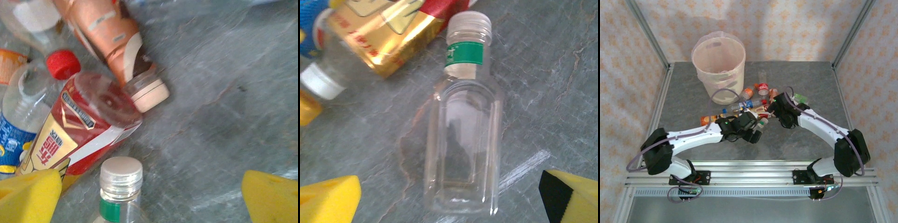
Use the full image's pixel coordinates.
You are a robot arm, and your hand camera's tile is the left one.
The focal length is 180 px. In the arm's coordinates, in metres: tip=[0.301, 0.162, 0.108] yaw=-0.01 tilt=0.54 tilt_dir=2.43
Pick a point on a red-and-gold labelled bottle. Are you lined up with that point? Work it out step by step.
Red-and-gold labelled bottle: pixel (79, 135)
Going straight down, the gripper lands at: (190, 136)
Error right in the picture: about -0.075 m
Error up in the picture: about 0.009 m
Picture right, in the arm's axes = (cos(yaw), sin(yaw)) = (cos(-0.01), sin(-0.01)) = (1.000, -0.010)
Picture up, in the arm's axes = (-sin(yaw), cos(yaw)) = (0.010, 1.000)
Move = error right * picture right + error up * picture up = -0.075 * (1.000, -0.010) + 0.009 * (0.010, 1.000) = (-0.075, 0.010) m
New position = tip + move = (0.301, 0.162) + (-0.075, 0.010) = (0.226, 0.172) m
Distance to move = sqrt((-0.075)^2 + 0.010^2) = 0.076 m
Lined up (within 0.02 m)? 0.076 >= 0.02, so no
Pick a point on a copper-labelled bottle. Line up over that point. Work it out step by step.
Copper-labelled bottle: pixel (112, 37)
Going straight down, the gripper lands at: (190, 136)
Error right in the picture: about -0.055 m
Error up in the picture: about 0.087 m
Picture right, in the arm's axes = (cos(yaw), sin(yaw)) = (cos(-0.01), sin(-0.01)) = (1.000, -0.010)
Picture up, in the arm's axes = (-sin(yaw), cos(yaw)) = (0.010, 1.000)
Move = error right * picture right + error up * picture up = -0.055 * (1.000, -0.010) + 0.087 * (0.010, 1.000) = (-0.054, 0.088) m
New position = tip + move = (0.301, 0.162) + (-0.054, 0.088) = (0.247, 0.250) m
Distance to move = sqrt((-0.054)^2 + 0.088^2) = 0.103 m
Already lined up (within 0.02 m)? 0.103 >= 0.02, so no
